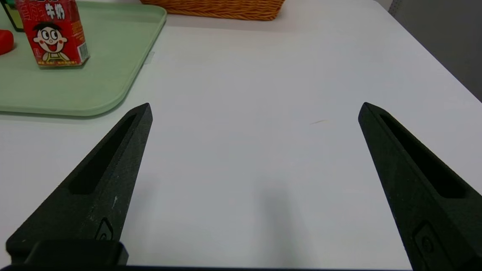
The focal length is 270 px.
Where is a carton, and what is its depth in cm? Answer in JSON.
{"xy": [51, 19], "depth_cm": 28.2}
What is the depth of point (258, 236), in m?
0.18
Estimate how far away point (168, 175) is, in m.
0.22
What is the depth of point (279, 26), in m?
0.44
